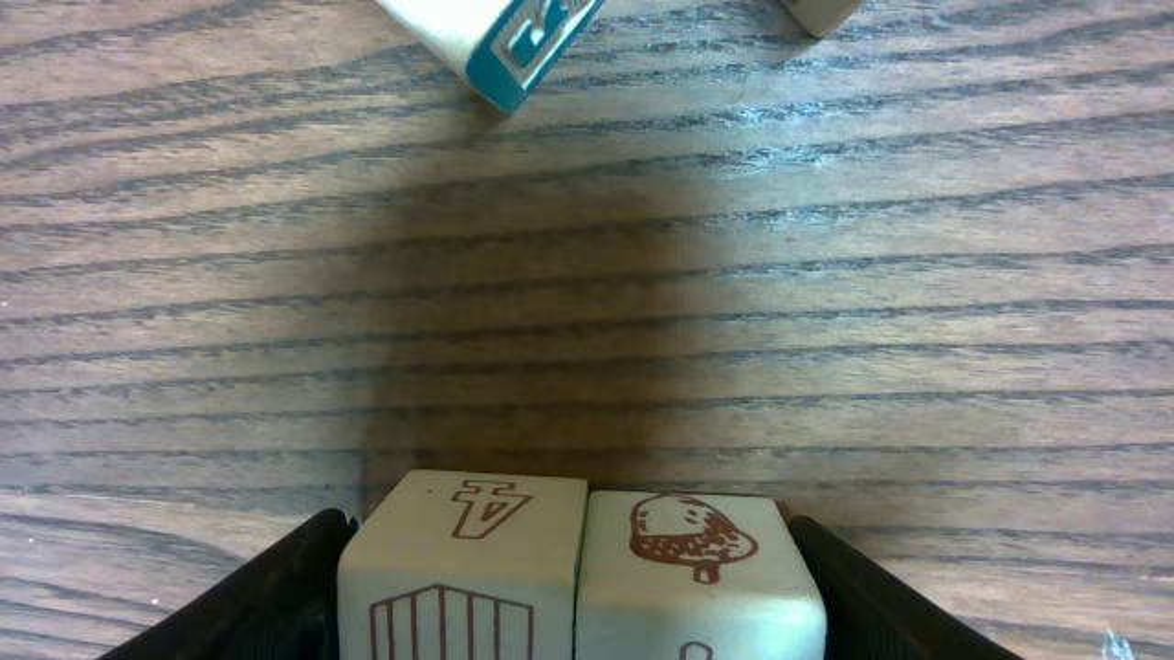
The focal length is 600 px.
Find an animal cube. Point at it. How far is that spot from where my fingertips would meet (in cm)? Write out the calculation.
Where the fingertips would meet: at (580, 546), depth: about 9.5 cm
Animal cube: at (459, 561), depth: about 7.4 cm
Ahead = object depth - fingertip depth = 7.4 - 9.5 = -2.1 cm
Right of the fingertips: about -1.5 cm
Down from the fingertips: about -0.6 cm
Total distance = sqrt(ahead^2 + right^2 + down^2) = sqrt((-2.1)^2 + (-1.5)^2 + (-0.6)^2) = 2.6 cm
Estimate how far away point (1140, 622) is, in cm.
9.9
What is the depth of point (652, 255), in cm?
9.4
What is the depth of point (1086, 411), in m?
0.093
